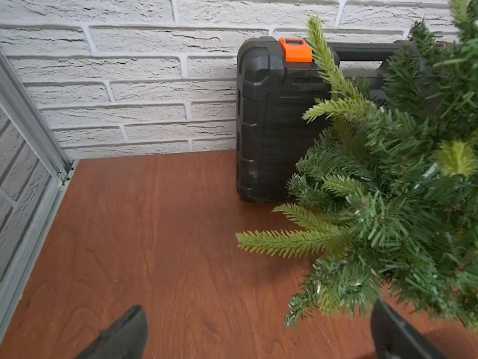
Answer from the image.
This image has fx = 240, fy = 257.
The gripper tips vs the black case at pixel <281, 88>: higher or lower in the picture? In the picture, the gripper tips appear lower than the black case at pixel <281, 88>.
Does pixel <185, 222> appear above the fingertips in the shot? Yes.
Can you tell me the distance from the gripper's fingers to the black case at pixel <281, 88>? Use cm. Something like 26.6 centimetres.
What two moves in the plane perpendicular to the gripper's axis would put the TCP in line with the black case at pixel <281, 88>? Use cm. Move 2.7 centimetres right and 4.1 centimetres up.
